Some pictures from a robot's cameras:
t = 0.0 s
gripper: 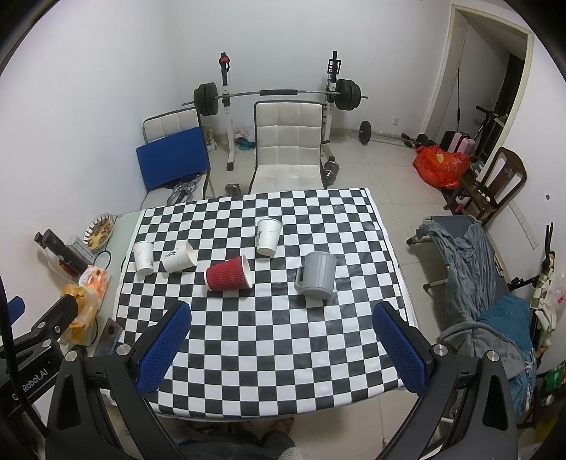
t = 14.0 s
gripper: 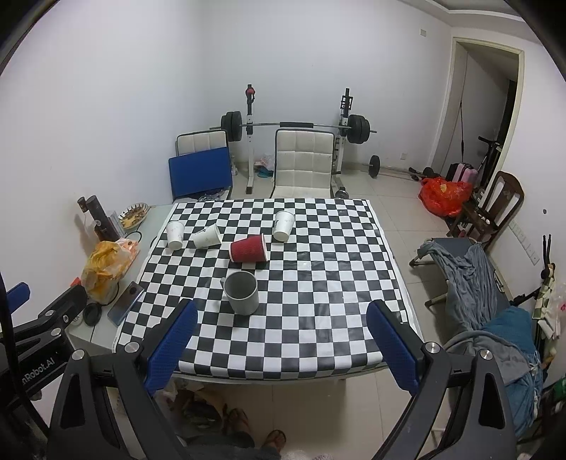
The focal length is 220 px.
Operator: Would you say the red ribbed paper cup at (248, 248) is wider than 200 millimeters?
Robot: No.
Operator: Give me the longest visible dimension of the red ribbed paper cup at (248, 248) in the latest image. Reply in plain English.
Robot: I'd say 116 millimeters.
